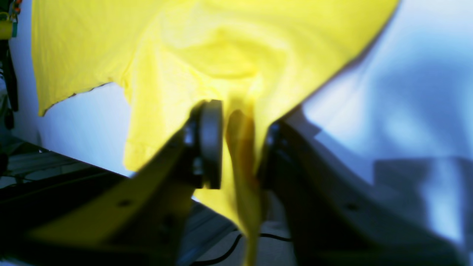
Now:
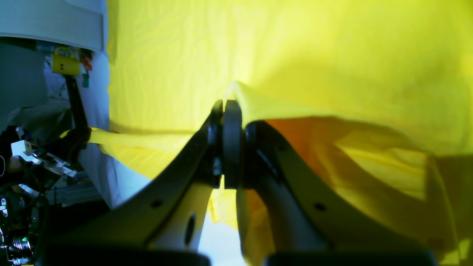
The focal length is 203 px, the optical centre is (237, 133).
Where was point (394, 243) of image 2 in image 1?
on the gripper
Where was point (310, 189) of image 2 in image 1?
on the gripper
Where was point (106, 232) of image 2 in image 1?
on the gripper
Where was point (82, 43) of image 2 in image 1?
out of view
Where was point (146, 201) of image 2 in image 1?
on the gripper
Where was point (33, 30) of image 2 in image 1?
out of view
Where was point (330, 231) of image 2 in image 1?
on the gripper
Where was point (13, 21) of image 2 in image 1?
out of view
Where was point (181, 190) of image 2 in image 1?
on the gripper
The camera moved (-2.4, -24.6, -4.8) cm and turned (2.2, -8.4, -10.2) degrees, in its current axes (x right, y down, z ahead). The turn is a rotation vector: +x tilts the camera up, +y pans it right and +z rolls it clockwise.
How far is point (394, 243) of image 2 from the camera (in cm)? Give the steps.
Same point in image 1: it moves with the camera, so can't triangulate
Depth by eye: about 4.7 cm
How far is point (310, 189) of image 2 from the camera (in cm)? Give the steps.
Same point in image 1: it moves with the camera, so can't triangulate
Depth by eye: about 6.3 cm
